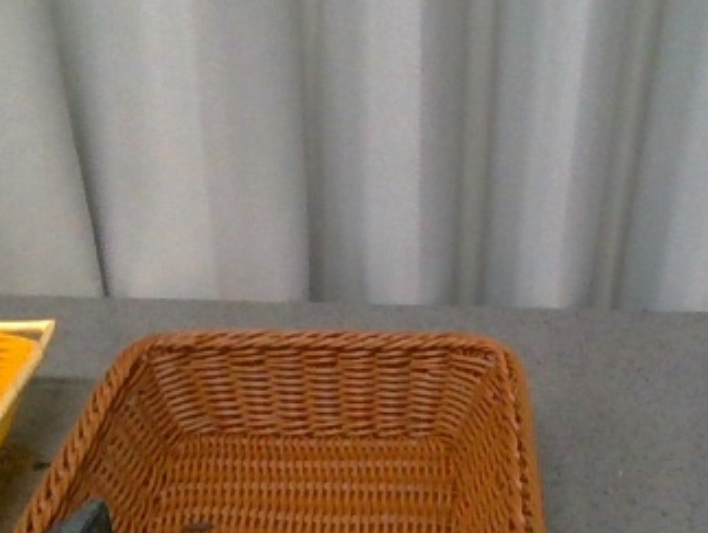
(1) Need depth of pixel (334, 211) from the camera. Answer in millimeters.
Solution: 716 millimeters
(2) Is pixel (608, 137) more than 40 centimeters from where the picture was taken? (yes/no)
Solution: yes
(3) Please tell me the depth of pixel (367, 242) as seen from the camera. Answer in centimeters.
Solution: 72 centimeters
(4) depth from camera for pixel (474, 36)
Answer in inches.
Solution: 26 inches
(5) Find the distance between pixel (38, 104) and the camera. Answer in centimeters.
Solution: 66 centimeters
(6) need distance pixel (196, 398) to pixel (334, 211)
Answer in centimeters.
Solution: 23 centimeters
